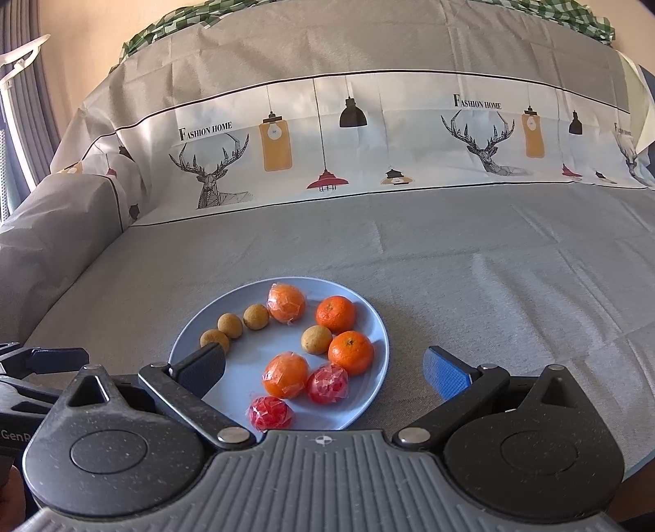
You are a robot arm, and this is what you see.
### I need to know if the blue plate at 369,393 is closer than 92 mm to the camera. Answer yes or no.
No

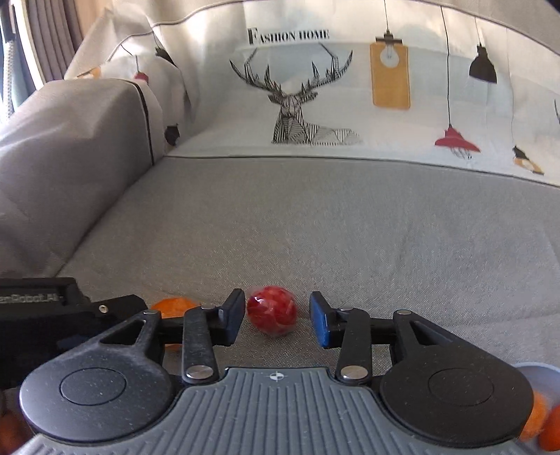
### I need to know if the grey woven sofa seat at 315,217 is closer than 200 mm to the camera. Answer yes or no.
No

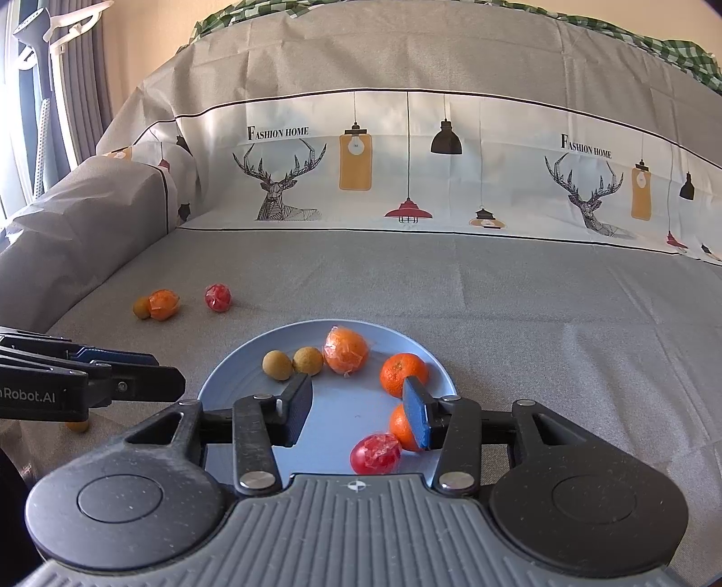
### I need to know if the spot at pixel 262,277 is closer than 220 mm to the camera. Answer yes or no.
No

